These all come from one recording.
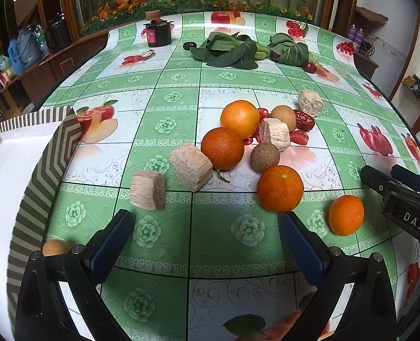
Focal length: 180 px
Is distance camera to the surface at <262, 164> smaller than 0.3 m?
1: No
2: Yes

2

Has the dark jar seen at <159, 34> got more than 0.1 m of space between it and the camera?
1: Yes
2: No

1

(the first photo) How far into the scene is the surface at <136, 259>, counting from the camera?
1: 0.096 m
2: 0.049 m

1

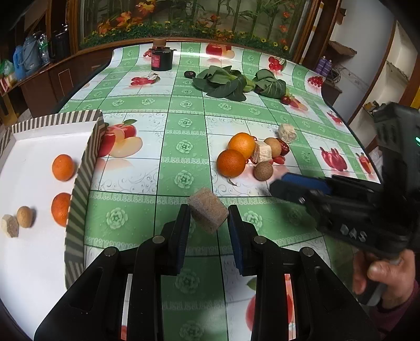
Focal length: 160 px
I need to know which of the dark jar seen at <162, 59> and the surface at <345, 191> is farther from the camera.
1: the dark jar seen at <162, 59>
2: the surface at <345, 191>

1

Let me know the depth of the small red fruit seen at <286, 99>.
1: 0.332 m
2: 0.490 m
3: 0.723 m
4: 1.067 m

1

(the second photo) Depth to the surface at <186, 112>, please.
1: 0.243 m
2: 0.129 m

1

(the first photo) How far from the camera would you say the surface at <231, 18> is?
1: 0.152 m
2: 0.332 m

2

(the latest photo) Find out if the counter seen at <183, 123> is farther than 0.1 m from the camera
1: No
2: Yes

2

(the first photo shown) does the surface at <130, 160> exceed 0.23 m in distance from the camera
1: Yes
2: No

2

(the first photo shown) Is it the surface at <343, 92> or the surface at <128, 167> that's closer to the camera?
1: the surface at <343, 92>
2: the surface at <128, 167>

2

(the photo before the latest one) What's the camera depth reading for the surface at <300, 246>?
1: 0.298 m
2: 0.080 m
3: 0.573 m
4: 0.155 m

2

